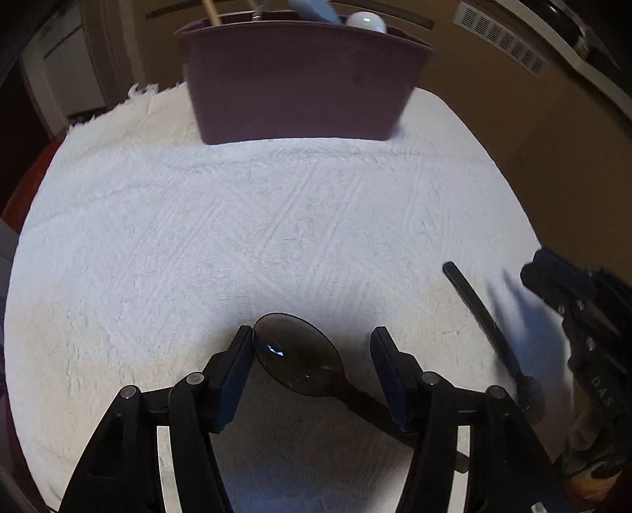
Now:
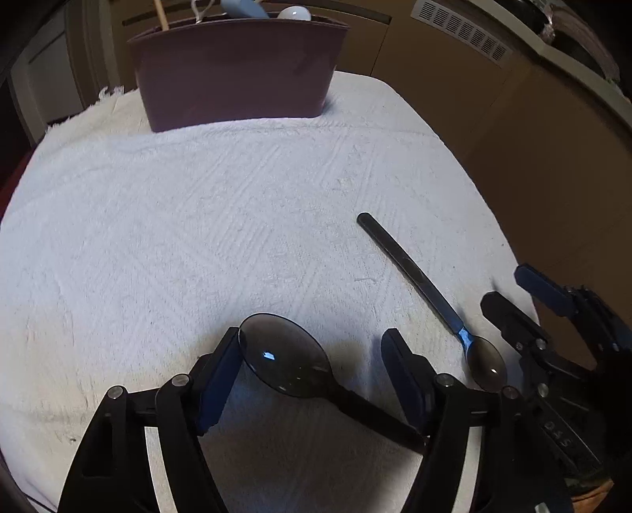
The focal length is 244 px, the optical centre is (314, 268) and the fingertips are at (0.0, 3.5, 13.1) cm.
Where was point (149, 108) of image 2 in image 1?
[201, 116]
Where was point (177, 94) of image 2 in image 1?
[238, 104]
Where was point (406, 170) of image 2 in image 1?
[476, 209]
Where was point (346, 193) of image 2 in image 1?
[431, 239]
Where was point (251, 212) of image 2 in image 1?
[345, 260]
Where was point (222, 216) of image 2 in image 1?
[314, 265]
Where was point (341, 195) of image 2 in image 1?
[426, 240]
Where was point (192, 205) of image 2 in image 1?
[274, 247]
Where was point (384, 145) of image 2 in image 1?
[455, 178]
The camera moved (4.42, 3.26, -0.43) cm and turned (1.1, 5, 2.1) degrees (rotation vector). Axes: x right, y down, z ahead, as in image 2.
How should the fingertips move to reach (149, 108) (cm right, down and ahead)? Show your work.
Same point in image 1: (201, 116)
Lens distortion: too large to triangulate
Estimated depth ~ 14.0 cm
Right of the camera ~ -14.4 cm
Down from the camera ~ -14.0 cm
Offset = (right, down, depth) - fingertips = (-14.4, -14.0, 14.0) - (0.0, 3.5, 13.1) = (-14.4, -17.5, 0.9) cm
Would the fingertips close on that exact spot? no
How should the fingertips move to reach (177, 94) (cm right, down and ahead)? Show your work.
Same point in image 1: (238, 104)
Lens distortion: too large to triangulate
Estimated depth ~ 13.9 cm
Right of the camera ~ -11.3 cm
Down from the camera ~ -14.4 cm
Offset = (right, down, depth) - fingertips = (-11.3, -14.4, 13.9) - (0.0, 3.5, 13.1) = (-11.3, -17.9, 0.8) cm
Would the fingertips close on that exact spot? no
